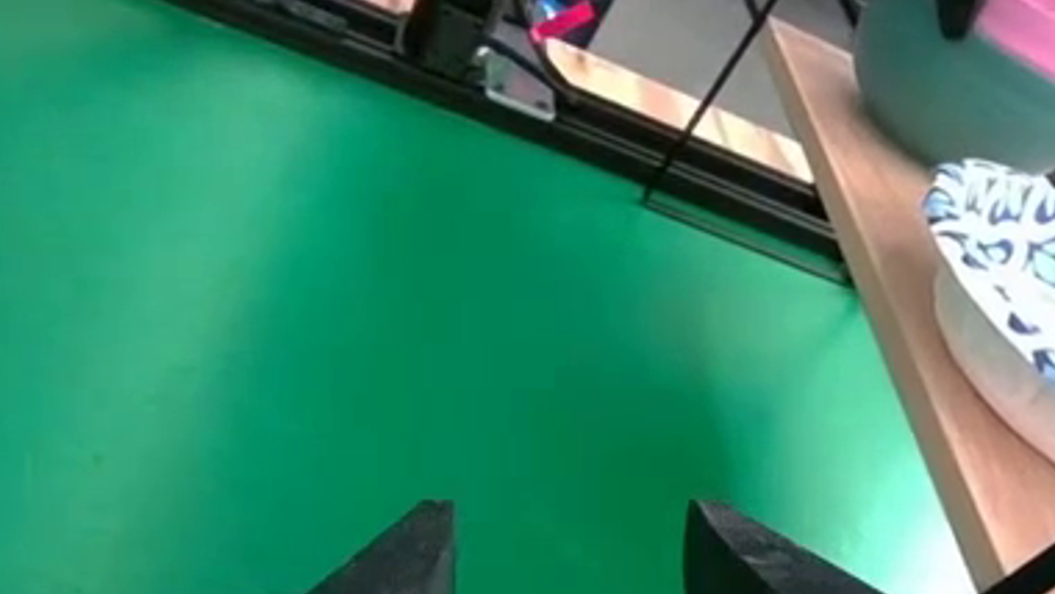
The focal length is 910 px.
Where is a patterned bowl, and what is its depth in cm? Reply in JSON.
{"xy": [1039, 287], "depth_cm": 39.4}
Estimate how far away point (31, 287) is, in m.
0.378
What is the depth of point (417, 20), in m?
0.592
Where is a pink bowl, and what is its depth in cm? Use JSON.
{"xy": [1039, 23], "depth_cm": 38.6}
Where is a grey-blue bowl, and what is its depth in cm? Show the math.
Position in the image: (964, 106)
Edge pixels: (924, 162), (1001, 50)
Span in pixels = sqrt((1001 - 924)**2 + (162 - 50)**2) = 136 px
Physical span ~ 6.7 cm
Distance = focal length * physical span / span in pixels = 910 * 6.7 / 136 = 44.8 cm
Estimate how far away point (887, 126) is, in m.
0.468
